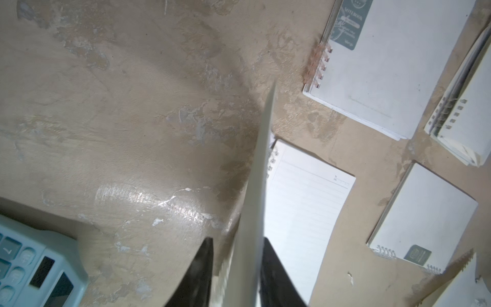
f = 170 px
Q: how far are the fingertips from the small notebook near x=425, y=219?
(A) 1348 mm (B) 746 mm (C) 229 mm (D) 413 mm
Answer: D
Q: how far are the fingertips from the grey printed label near x=353, y=12?
(A) 250 mm (B) 29 mm (C) 59 mm (D) 122 mm
Answer: A
